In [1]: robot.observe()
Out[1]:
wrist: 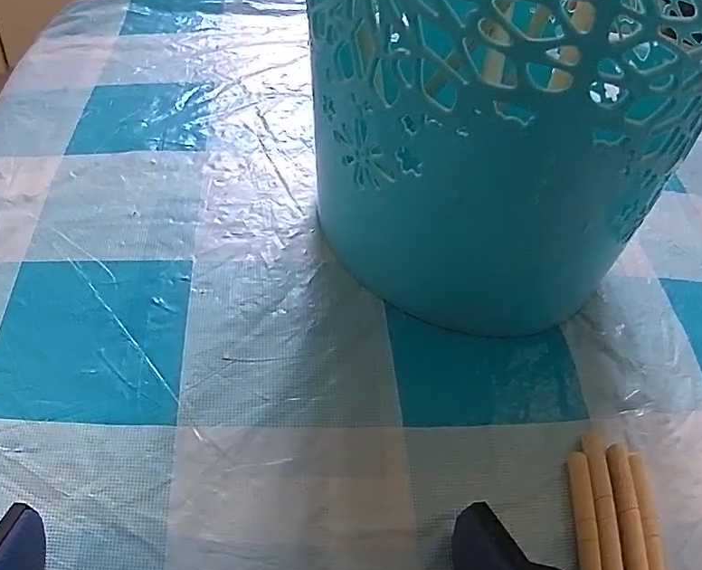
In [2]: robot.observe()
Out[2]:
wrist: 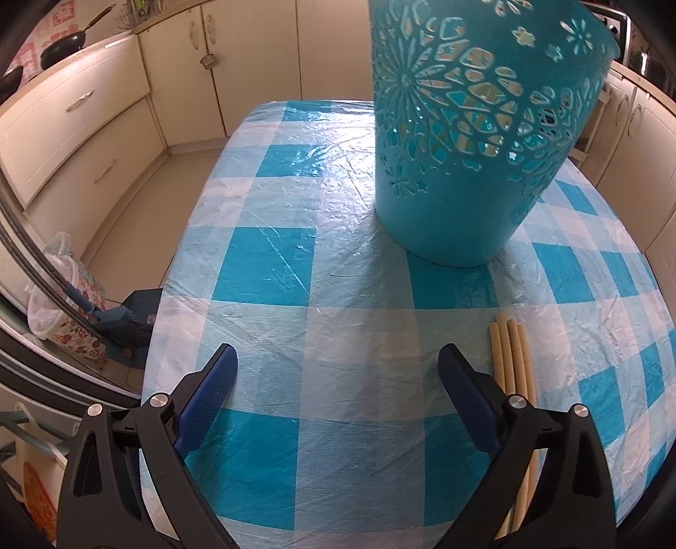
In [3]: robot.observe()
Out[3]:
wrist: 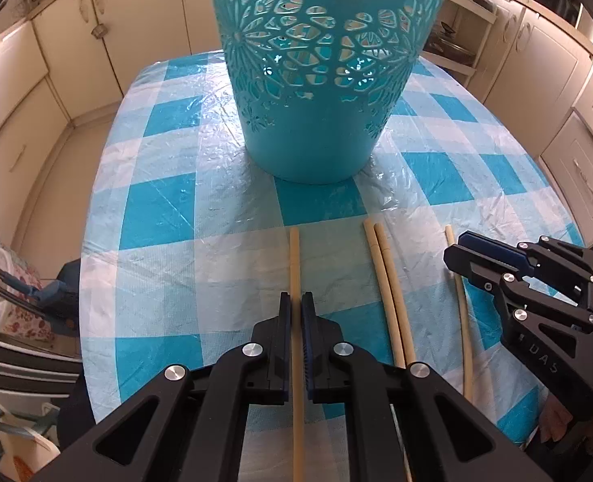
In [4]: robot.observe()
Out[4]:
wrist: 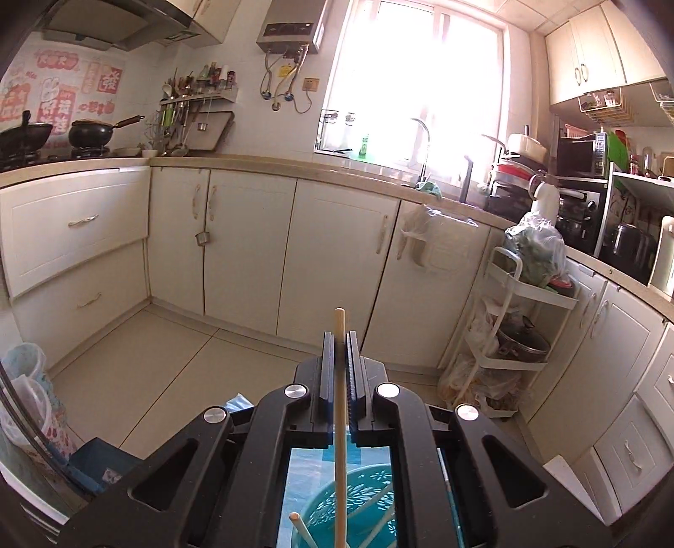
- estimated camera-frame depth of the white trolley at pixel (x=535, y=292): 62.3 cm
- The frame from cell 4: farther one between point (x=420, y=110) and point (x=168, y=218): point (x=420, y=110)
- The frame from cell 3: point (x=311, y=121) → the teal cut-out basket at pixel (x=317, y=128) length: 0.5 cm
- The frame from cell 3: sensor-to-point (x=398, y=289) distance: 13.2 cm
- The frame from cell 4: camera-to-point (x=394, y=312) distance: 97.7 cm
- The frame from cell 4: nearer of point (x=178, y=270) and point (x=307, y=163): point (x=178, y=270)
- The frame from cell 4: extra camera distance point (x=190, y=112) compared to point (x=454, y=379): 32.4 cm
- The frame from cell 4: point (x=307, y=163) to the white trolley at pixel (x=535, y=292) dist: 123.6 cm
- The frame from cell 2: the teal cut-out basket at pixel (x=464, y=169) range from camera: 9.1 cm
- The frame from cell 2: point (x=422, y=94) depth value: 7.7 cm
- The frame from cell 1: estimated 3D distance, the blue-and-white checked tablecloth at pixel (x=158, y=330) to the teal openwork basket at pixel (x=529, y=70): 11.1 cm
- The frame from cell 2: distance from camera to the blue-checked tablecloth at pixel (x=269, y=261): 14.8 cm
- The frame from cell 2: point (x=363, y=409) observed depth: 10.3 cm
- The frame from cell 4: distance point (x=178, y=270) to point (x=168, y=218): 24.4 cm
